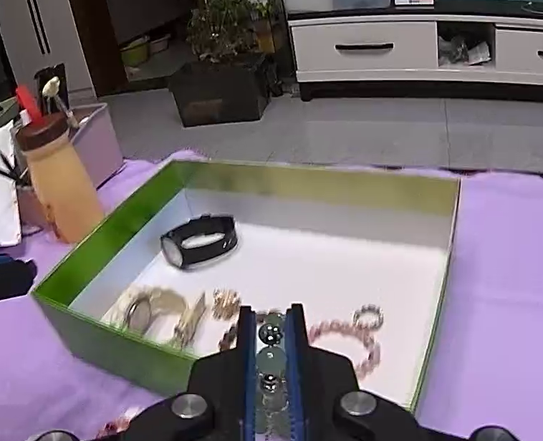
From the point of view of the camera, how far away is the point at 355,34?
1.648 metres

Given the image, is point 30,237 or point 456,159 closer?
point 30,237

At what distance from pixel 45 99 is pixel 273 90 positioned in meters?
1.592

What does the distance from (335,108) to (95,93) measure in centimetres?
171.7

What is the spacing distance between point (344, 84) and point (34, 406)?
1.777m

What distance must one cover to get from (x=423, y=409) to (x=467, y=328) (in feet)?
0.251

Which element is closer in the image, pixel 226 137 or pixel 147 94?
pixel 226 137

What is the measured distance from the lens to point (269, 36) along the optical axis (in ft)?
6.209

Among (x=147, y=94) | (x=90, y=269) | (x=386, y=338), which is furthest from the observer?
(x=147, y=94)

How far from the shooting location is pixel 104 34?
2.569 m

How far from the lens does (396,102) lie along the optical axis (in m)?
1.763

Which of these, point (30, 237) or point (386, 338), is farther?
point (30, 237)

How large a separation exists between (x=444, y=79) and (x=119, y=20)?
237.7cm

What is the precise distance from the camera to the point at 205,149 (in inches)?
66.87

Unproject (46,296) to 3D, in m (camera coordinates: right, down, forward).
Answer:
(-0.175, 0.060, 0.310)

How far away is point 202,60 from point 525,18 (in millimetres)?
1443

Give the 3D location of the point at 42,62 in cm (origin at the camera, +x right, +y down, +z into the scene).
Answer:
(-160.2, -109.1, 264.1)

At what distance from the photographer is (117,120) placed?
218.5 cm

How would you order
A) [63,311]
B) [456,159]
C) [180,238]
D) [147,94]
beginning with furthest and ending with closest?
[147,94] → [456,159] → [180,238] → [63,311]

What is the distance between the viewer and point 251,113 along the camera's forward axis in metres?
1.826

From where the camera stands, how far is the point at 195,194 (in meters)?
0.452

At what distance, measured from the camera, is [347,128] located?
1.631 meters

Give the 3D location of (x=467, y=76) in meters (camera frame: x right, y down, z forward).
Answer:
(0.799, -0.584, 1.604)
